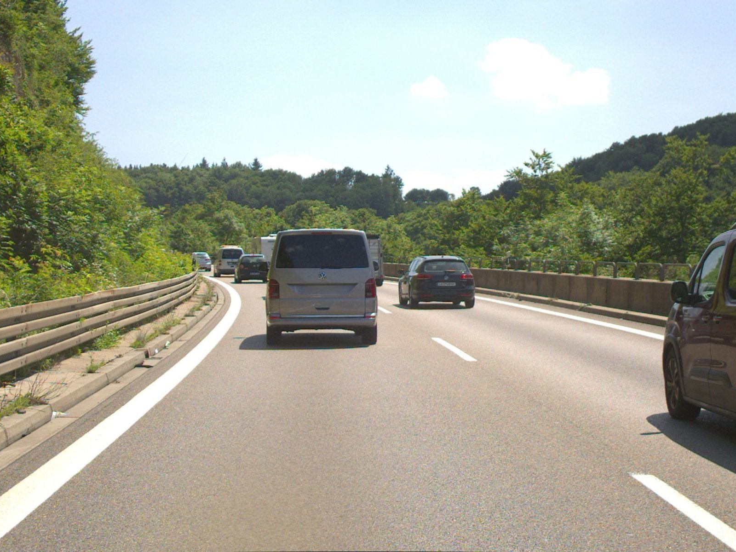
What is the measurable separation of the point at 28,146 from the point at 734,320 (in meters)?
26.2

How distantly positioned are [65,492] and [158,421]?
4.42 metres

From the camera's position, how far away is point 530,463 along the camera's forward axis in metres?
11.5

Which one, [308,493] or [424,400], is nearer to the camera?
[308,493]

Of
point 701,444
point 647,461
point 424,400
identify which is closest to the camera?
point 647,461

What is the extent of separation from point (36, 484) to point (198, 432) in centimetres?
323

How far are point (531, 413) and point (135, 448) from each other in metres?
4.40

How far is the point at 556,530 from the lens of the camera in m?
8.78

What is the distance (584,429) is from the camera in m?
13.8

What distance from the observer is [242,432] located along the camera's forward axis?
13572 millimetres

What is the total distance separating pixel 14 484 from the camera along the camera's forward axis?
1055 centimetres

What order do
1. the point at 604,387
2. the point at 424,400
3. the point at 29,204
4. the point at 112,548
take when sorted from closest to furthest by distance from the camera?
the point at 112,548, the point at 424,400, the point at 604,387, the point at 29,204

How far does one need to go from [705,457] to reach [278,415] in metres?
4.47

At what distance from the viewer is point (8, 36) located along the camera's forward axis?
47.9 meters

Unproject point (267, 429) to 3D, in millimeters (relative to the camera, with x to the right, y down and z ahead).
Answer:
(-870, 1328, 13687)

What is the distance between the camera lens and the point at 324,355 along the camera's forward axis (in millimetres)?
23532

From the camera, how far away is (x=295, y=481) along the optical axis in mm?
10566

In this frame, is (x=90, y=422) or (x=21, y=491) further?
(x=90, y=422)

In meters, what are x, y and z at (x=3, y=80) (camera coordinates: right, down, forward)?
(-9.53, -5.08, 41.13)

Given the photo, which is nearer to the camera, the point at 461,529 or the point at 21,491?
the point at 461,529

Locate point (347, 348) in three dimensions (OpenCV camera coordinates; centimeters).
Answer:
(-34, 117, 2545)

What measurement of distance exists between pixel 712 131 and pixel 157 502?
63547 millimetres

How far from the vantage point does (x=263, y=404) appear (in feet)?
52.8
